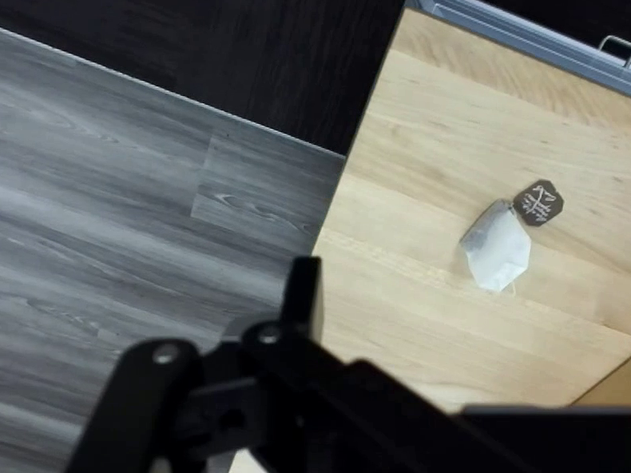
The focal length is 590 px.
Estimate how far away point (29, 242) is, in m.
1.40
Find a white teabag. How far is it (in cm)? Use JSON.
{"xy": [494, 242], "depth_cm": 36.4}
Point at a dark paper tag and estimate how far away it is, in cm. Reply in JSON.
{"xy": [537, 202], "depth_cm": 38.5}
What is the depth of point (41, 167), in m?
1.32
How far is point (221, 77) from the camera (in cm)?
121.3
